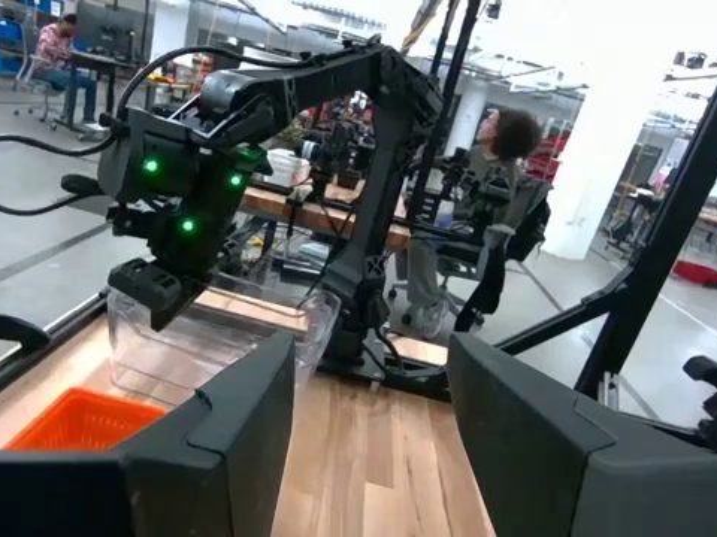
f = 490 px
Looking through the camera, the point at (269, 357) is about 3.5 inches away.
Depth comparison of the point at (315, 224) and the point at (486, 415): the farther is the point at (315, 224).
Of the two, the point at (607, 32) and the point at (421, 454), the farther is the point at (607, 32).
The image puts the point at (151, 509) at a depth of 1.4 inches.
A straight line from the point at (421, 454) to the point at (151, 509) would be 23.3 inches long.
